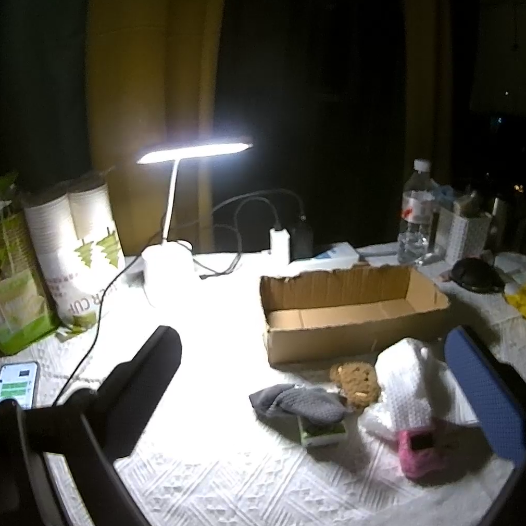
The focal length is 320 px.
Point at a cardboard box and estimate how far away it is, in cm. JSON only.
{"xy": [359, 311], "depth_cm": 51.1}
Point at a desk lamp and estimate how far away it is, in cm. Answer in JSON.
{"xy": [167, 261], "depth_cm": 50.1}
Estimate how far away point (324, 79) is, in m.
0.854
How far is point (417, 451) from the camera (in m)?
0.249
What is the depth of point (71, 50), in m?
0.419
